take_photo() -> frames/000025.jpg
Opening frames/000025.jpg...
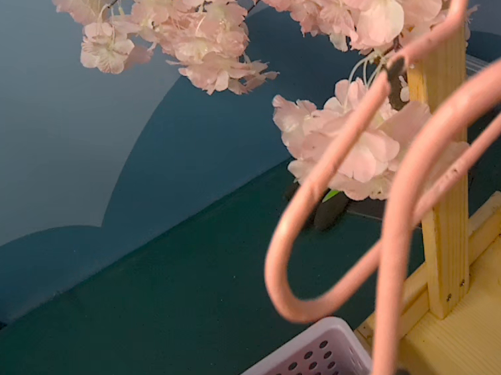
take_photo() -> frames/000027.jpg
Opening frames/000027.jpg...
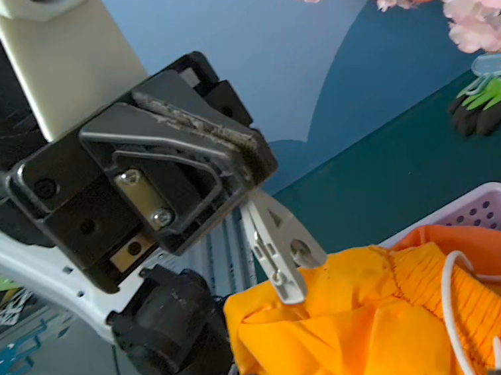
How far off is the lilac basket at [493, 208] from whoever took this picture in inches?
16.4 inches

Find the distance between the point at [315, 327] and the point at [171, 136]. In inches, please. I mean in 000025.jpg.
15.0 inches

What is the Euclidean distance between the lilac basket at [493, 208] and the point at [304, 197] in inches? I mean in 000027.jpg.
14.0 inches

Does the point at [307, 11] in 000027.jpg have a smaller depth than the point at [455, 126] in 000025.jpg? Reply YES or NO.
NO

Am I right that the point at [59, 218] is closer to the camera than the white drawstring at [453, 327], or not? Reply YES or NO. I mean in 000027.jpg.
YES

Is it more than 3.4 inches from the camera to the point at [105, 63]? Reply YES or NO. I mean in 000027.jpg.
YES

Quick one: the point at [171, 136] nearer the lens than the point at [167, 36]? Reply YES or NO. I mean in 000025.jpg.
NO

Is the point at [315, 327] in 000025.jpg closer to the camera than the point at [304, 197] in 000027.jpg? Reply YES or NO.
YES

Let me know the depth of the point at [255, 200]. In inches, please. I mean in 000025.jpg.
27.3 inches

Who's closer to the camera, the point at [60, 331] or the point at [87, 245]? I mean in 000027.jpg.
The point at [87, 245]

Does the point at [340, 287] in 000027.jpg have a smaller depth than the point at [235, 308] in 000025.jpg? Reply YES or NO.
YES

